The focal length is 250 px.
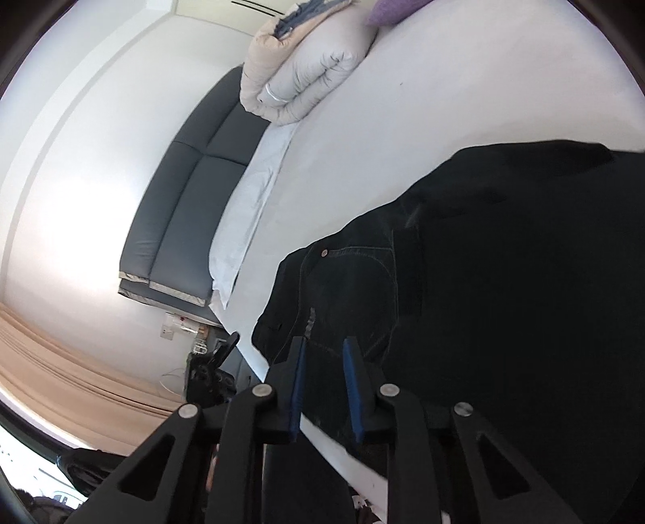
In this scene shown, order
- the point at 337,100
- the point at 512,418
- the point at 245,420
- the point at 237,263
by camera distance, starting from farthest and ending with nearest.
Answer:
the point at 237,263 > the point at 337,100 > the point at 512,418 > the point at 245,420

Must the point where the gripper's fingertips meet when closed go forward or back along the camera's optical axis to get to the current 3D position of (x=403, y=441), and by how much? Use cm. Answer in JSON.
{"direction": "back", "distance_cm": 7.5}

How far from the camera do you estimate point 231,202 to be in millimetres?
1178

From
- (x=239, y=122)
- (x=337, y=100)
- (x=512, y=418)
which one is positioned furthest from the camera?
(x=239, y=122)

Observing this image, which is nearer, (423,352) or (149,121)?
(423,352)

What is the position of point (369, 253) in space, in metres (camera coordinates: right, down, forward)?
(0.047, -0.025, 0.260)

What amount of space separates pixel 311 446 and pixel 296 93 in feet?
3.799

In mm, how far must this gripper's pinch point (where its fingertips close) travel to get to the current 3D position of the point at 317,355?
153

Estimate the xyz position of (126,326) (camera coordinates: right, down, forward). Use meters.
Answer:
(-1.275, 0.320, 1.221)

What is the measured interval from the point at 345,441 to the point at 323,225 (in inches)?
12.18

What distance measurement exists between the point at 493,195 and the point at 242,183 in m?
1.268

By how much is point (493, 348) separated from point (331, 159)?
47.1cm

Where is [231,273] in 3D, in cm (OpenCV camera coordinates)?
(-38.7, -1.7, 100.6)

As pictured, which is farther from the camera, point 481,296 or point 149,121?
point 149,121

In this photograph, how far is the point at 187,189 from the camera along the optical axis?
4.191 ft

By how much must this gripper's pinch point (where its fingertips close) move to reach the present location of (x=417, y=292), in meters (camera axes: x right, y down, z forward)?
(0.072, -0.025, 0.057)

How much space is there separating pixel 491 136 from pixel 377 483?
316 mm

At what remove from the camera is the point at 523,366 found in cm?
10.0

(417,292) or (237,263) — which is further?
(237,263)

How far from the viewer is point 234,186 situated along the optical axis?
1.368 meters

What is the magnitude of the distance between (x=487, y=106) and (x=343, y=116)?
450 mm

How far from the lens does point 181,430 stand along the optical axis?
56 millimetres

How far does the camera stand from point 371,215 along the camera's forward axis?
11.03 inches

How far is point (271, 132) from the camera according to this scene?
1271 mm

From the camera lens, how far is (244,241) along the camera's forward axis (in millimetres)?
1024

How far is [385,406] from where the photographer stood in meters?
0.073

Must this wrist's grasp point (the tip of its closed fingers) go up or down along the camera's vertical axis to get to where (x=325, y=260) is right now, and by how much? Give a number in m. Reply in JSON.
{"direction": "up", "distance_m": 0.058}
